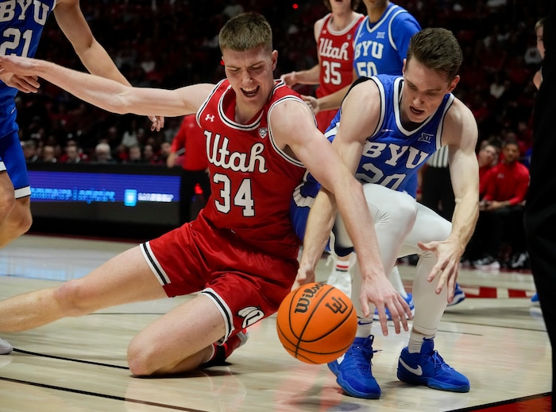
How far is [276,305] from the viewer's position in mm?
3857

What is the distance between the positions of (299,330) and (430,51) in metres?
1.31

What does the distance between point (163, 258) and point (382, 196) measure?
1104 mm

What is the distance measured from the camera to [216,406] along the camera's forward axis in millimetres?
3090

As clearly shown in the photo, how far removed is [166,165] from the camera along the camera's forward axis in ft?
38.1

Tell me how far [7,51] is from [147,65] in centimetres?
1507

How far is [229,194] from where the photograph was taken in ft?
12.6

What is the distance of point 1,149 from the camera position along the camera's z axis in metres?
4.59

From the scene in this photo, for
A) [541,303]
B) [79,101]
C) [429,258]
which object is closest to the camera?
[541,303]

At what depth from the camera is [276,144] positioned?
12.0 feet

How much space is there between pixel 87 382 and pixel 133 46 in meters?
17.4

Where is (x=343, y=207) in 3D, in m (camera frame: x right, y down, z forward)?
(0.26, 0.00, 3.22)

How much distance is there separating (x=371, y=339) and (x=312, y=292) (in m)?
0.59

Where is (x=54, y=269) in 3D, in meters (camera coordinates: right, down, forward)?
(-2.23, 0.63, 7.98)

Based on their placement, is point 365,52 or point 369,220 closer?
point 369,220

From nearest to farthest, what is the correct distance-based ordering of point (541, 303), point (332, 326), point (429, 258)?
point (541, 303) → point (332, 326) → point (429, 258)

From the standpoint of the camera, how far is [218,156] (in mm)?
3812

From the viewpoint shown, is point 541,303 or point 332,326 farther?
point 332,326

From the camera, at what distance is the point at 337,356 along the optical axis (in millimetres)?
3184

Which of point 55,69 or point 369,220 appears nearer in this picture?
point 369,220

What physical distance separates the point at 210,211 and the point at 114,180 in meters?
8.29

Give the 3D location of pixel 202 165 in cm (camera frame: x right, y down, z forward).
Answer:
(-101, -53, 1066)

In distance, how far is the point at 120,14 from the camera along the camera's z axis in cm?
2098
